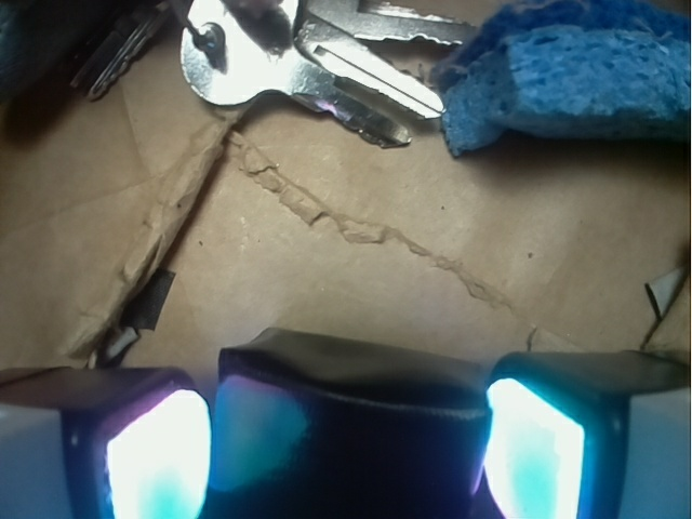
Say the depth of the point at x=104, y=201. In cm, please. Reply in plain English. The z-distance from the camera to the point at x=104, y=201 is 7.6 cm.
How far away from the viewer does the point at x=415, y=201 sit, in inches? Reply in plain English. The point at x=415, y=201 appears at a camera distance of 3.0 in.
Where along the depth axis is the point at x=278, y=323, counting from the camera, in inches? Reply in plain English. In camera coordinates, the point at x=278, y=323 has a depth of 2.9 in.
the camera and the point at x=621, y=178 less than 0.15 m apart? Yes
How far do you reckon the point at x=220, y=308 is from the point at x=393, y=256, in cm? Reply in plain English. The point at x=393, y=256 lies at a distance from the point at x=220, y=308 of about 3.8 cm.
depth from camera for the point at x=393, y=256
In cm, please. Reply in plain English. The point at x=393, y=256 is at a depth of 7.4 cm.
